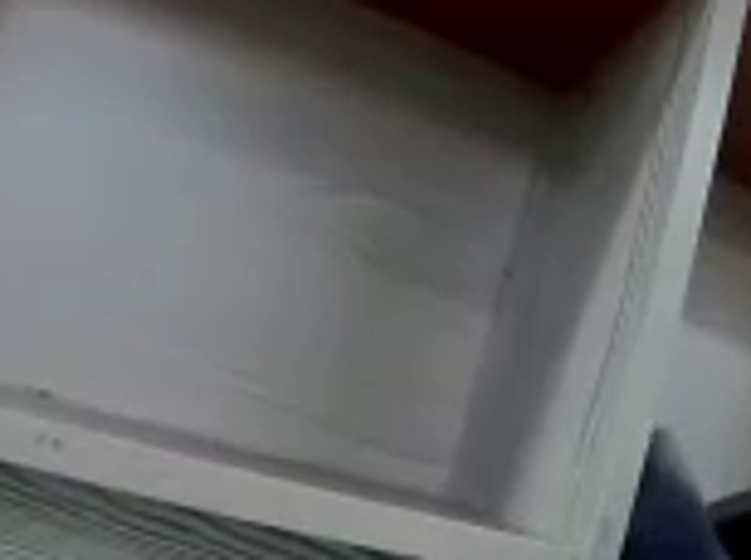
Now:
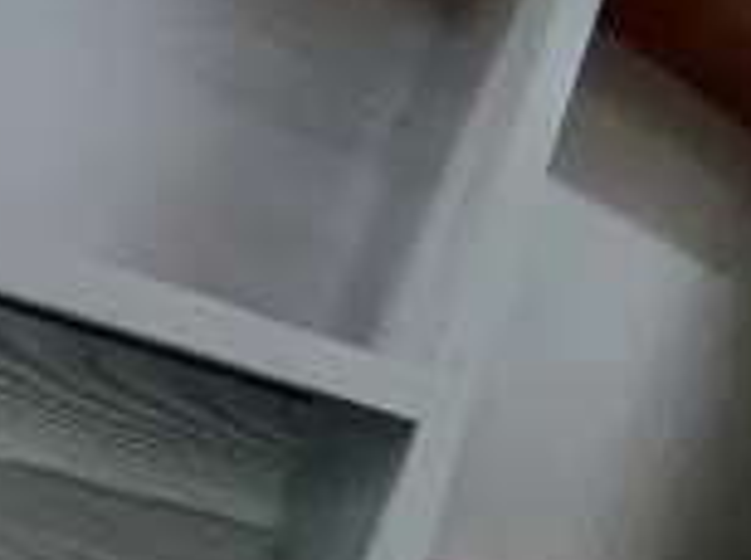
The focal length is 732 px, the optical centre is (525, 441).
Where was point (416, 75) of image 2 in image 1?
[521, 222]
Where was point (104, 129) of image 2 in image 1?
[244, 294]
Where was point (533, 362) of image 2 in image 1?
hidden
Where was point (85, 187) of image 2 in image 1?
[231, 349]
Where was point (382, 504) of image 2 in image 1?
out of view
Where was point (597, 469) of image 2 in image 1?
out of view
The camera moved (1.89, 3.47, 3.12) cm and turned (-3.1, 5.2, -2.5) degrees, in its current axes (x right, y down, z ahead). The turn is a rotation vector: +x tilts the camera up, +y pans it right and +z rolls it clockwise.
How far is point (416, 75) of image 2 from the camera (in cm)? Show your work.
Same point in image 1: (521, 222)
Lens distortion: too large to triangulate
Depth ≈ 28.6 cm
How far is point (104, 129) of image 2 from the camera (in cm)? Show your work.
Same point in image 1: (244, 294)
Lens distortion: too large to triangulate
Depth ≈ 23.5 cm
